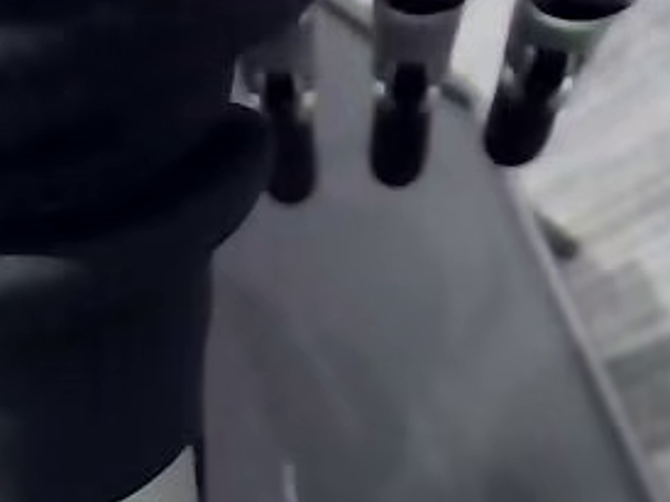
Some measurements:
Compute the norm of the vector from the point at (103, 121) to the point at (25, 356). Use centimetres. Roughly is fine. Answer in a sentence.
A straight line from the point at (103, 121) to the point at (25, 356) would be 2 centimetres long.
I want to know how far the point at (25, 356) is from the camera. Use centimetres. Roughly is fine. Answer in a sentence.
The point at (25, 356) appears at a camera distance of 6 centimetres.
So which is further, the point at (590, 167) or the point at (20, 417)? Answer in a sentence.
Between the point at (590, 167) and the point at (20, 417), the object deeper in the scene is the point at (590, 167).
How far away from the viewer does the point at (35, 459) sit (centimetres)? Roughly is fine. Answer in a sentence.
The image puts the point at (35, 459) at a depth of 7 centimetres.
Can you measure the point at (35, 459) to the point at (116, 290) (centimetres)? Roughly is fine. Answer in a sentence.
The point at (35, 459) and the point at (116, 290) sit about 2 centimetres from each other.
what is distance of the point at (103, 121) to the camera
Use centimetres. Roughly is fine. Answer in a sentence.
The point at (103, 121) lies at roughly 6 centimetres from the camera.
